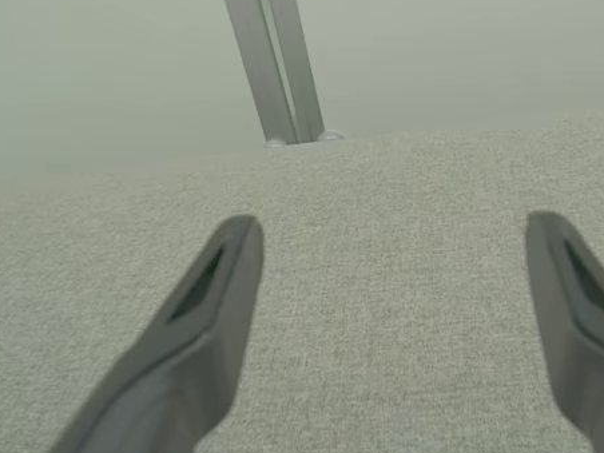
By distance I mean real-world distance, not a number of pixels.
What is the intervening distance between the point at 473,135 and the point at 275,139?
16.38 inches

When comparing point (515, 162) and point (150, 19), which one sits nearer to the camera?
point (515, 162)

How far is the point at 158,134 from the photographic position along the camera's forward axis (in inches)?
33.62

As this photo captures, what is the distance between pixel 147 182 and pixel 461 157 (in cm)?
22.3

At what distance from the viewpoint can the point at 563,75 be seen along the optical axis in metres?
0.716

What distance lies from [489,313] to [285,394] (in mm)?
93

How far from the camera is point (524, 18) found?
0.689 meters

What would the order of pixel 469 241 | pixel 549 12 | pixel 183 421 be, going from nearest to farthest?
pixel 183 421
pixel 469 241
pixel 549 12

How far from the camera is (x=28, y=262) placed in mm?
410

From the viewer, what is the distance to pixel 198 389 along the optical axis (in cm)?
8.3

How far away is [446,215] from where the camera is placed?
13.84 inches

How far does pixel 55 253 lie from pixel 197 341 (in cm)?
35.7

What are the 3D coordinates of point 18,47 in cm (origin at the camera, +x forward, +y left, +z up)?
(82.0, 34.2, 21.8)

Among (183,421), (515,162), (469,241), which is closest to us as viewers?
(183,421)

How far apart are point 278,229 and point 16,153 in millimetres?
646

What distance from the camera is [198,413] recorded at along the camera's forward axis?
0.083 meters

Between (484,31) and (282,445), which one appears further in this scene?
(484,31)

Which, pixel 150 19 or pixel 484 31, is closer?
pixel 484 31

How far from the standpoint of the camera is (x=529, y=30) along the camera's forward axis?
0.696 metres

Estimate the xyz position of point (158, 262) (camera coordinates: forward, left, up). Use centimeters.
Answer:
(37.7, 7.8, -1.9)

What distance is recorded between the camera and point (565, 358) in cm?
8.4

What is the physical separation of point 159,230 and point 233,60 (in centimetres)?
42.3

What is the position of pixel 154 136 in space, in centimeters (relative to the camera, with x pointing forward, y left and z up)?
(85.7, 18.6, 11.5)
